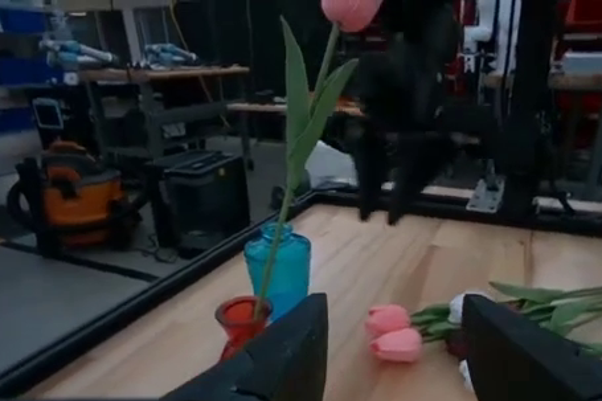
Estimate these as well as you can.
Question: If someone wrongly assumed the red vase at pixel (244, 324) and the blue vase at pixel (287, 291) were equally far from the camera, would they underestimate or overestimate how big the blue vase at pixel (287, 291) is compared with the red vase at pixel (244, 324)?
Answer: underestimate

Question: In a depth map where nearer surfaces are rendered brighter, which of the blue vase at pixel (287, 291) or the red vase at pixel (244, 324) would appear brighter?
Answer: the red vase

